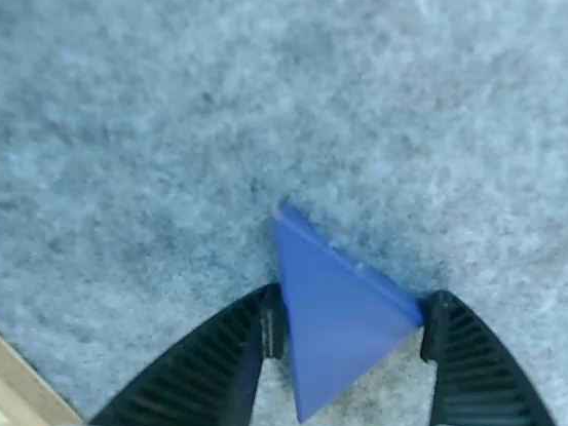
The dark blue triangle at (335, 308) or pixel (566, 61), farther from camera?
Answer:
The dark blue triangle at (335, 308).
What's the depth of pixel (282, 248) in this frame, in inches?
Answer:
About 4.0in.
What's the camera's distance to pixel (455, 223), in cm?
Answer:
About 10.4cm.
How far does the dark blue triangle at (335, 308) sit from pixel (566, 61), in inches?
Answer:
About 2.7in.
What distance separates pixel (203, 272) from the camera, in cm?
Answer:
About 11.5cm.
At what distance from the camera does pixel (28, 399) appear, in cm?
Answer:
About 13.2cm.
